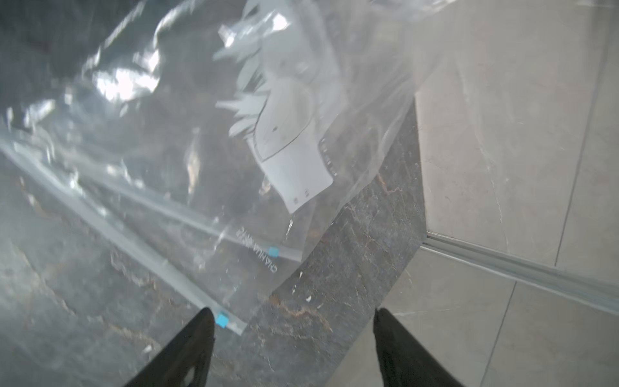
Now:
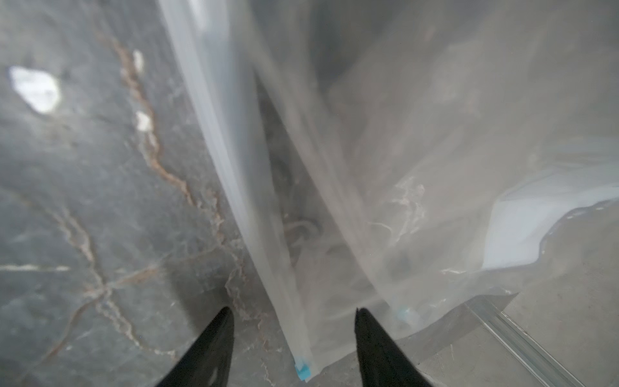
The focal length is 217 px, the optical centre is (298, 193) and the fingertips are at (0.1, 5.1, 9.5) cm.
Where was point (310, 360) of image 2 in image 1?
[225, 308]
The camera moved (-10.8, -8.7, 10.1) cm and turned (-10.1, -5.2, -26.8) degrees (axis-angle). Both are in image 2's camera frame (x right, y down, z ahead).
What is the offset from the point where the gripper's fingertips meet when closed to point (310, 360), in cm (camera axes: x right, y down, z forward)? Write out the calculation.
Same point in image 1: (225, 308)
Lens distortion: small
With the camera's turn undone = (225, 308) rotated by (10.1, 5.2, 26.8) degrees = (218, 225)
Disparity in y = 225 - 360 = -135 px
Pixels from centre = 225 - 193 = 32 px
Depth = (focal length * move down - pixels from centre * move ahead) / disparity = (217 * (-8.7) - 32 * 10.1) / (-135) = (-1887.9 - 323.2) / (-135) = -2211.1 / (-135) = 16.4 cm
Right of the camera: about 0.9 cm
Down from the camera: about 11.8 cm
Offset = (right, down, depth) - fingertips = (0.9, 11.8, 16.4) - (0.1, 5.1, 9.5) = (0.8, 6.7, 6.9) cm
Between the fingers? no
